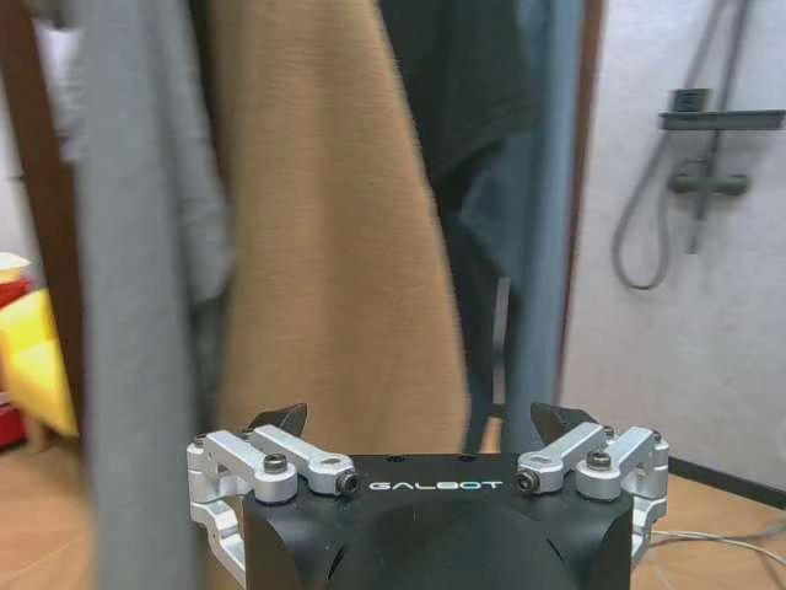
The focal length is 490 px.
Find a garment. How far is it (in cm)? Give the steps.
Location: (154, 224)
Edge pixels: (85, 297), (223, 291)
Apparent span = sqrt((223 - 85)^2 + (297 - 291)^2) = 138 px
Actual span ≈ 6.6 cm
Distance from the camera = focal length * actual span / apparent span = 490 * 6.6 / 138 = 23.4 cm
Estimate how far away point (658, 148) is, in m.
1.400
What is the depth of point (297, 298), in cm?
26.9
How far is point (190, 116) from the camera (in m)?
0.237
